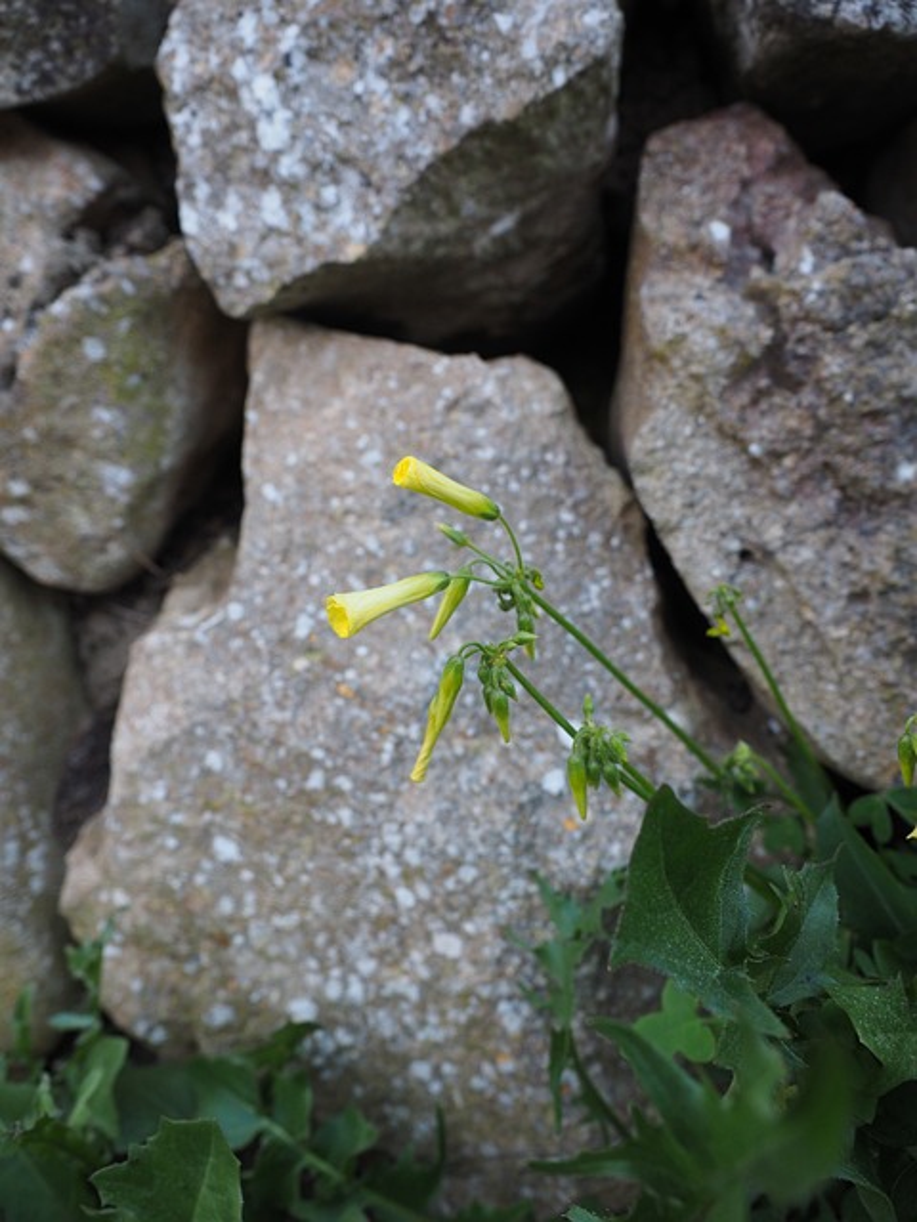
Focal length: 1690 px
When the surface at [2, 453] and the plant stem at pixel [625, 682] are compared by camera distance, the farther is the surface at [2, 453].
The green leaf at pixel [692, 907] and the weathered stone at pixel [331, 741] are 274 mm apart.
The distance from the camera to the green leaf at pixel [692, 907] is 579 mm.
